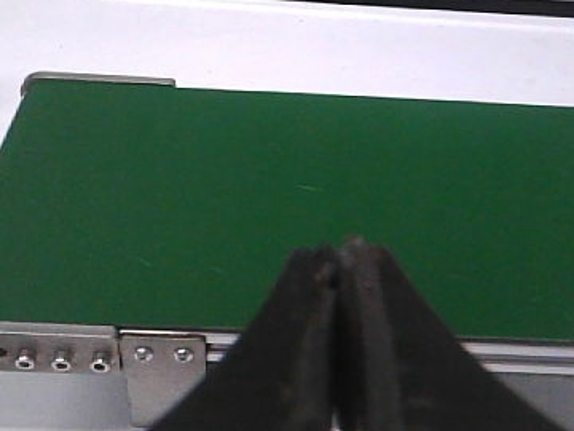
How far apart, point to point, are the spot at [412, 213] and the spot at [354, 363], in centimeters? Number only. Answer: 27.1
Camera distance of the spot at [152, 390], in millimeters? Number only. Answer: 342
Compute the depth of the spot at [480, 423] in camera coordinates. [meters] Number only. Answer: 0.071
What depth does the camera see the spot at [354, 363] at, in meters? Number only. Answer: 0.098
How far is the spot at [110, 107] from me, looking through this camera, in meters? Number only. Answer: 0.404
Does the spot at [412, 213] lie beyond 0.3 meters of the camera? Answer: Yes.
